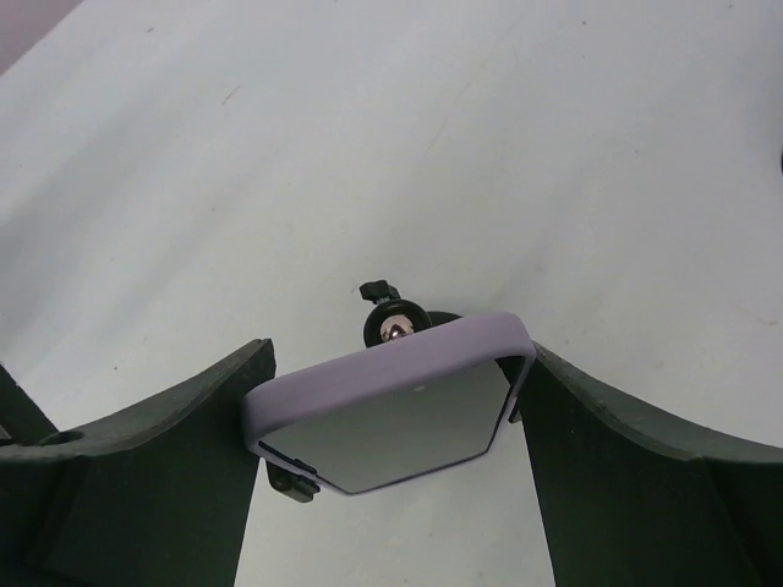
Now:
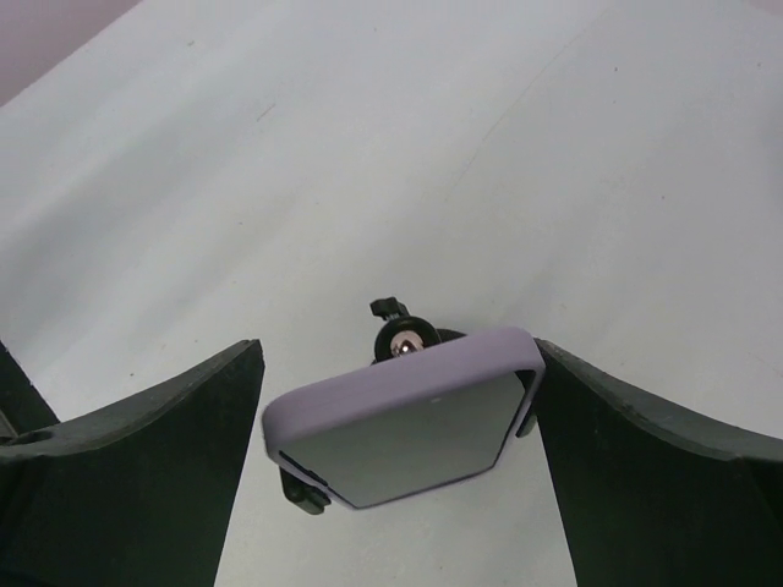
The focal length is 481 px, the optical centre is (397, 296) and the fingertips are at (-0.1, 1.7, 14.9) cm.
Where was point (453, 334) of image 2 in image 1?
[445, 316]
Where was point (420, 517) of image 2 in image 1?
[412, 502]
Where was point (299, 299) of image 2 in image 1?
[274, 282]
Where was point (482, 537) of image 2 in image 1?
[476, 520]
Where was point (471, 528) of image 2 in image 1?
[465, 512]
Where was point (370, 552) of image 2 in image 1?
[363, 537]
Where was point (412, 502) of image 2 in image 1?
[405, 487]
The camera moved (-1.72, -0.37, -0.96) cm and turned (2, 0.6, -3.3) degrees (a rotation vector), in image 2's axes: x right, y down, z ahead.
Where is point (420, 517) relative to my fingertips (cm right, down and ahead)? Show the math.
In image 1: (412, 502)
Lens distortion: small
Corrected for the turn = (412, 502) rotated by (-2, -0.6, 3.3) degrees = (395, 523)
Shift in x = 395 - 420 = -25 px
Pixels from centre = 395 - 397 = -2 px
Depth = (focal length * move right - pixels from centre * move ahead) / shift = (481 * (-1.72) - (-2) * (-0.96)) / (-25) = (-827.32 - 1.92) / (-25) = -829.24 / (-25) = 33.2 cm
Right of the camera = (x - centre x) * depth / focal length = (420 - 397) * 33.2 / 481 = 1.6 cm
Down from the camera = (y - centre y) * depth / focal length = (517 - 296) * 33.2 / 481 = 15.3 cm
Offset = (right, down, depth) - fingertips = (1.6, 15.3, 33.2) - (-0.1, 1.7, 14.9) = (1.7, 13.6, 18.3) cm
Is that point where the fingertips would close? no
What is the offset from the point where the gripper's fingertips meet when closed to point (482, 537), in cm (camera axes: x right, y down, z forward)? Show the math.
In image 1: (476, 520)
Lens distortion: small
Corrected for the turn = (476, 520) rotated by (-2, -0.6, 3.3) degrees = (458, 545)
Shift in x = 458 - 482 = -24 px
Pixels from centre = 458 - 397 = 61 px
Depth = (focal length * move right - pixels from centre * move ahead) / shift = (481 * (-1.72) - 61 * (-0.96)) / (-24) = (-827.32 - (-58.56)) / (-24) = -768.76 / (-24) = 32.0 cm
Right of the camera ≈ 5.8 cm
Down from the camera ≈ 16.2 cm
Offset = (right, down, depth) - fingertips = (5.8, 16.2, 32.0) - (-0.1, 1.7, 14.9) = (5.9, 14.5, 17.1) cm
Is that point where the fingertips would close? no
